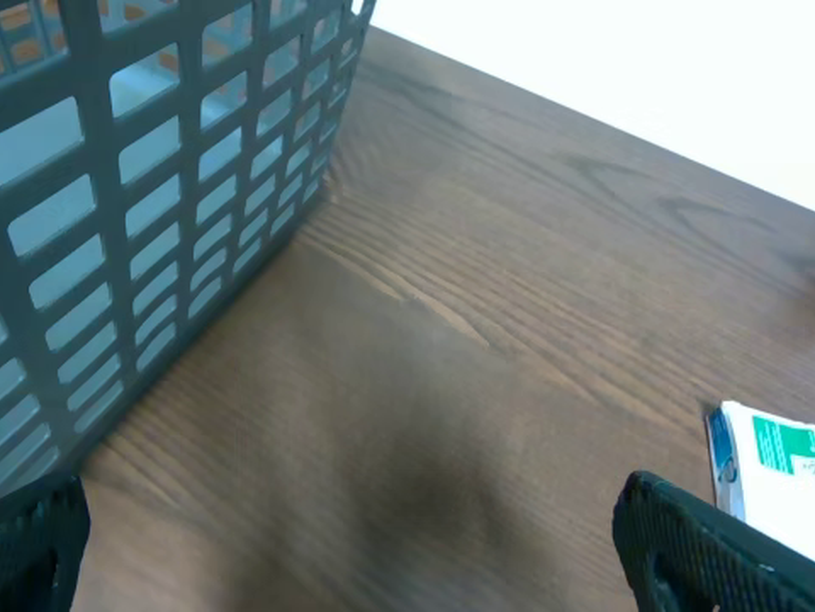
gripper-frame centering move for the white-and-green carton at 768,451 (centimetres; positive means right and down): [23.4, 13.4]
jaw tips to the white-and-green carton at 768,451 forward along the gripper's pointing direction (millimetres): 168
